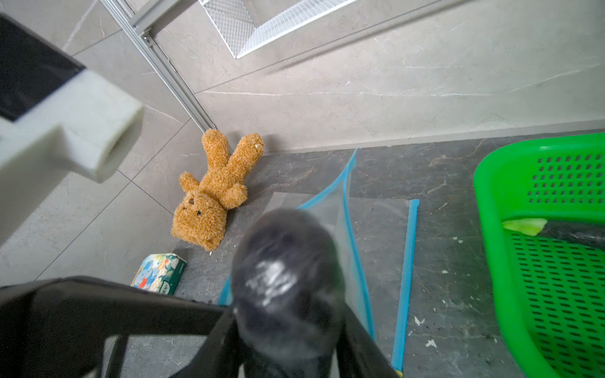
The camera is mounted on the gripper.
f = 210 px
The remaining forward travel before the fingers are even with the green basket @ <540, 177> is 0.186 metres.
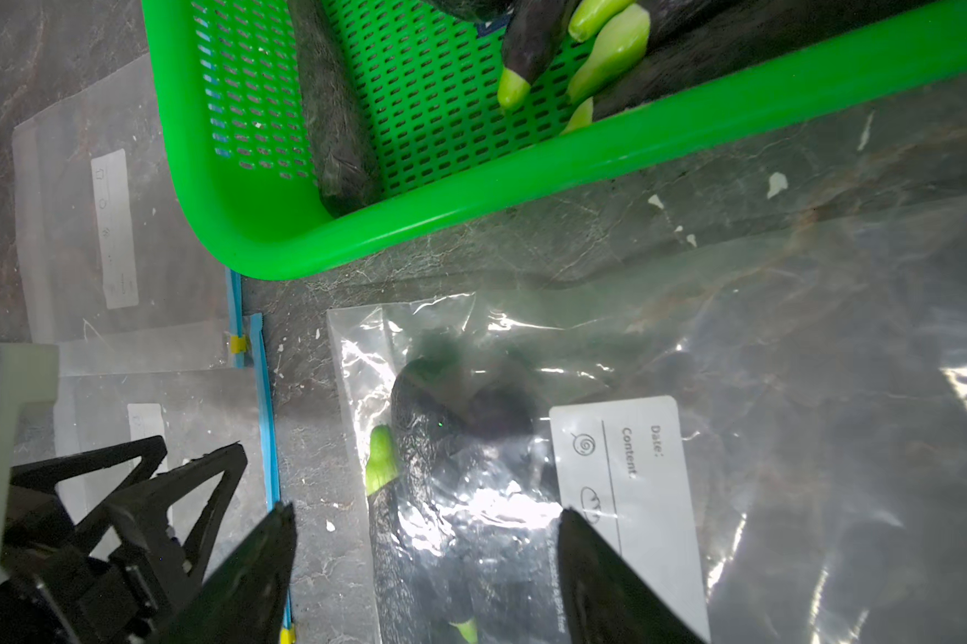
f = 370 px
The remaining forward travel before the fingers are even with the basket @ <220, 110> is 0.151 metres.
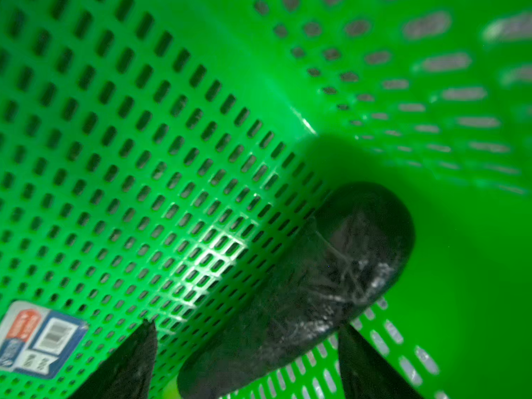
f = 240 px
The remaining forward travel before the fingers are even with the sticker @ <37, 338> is 0.017 metres.
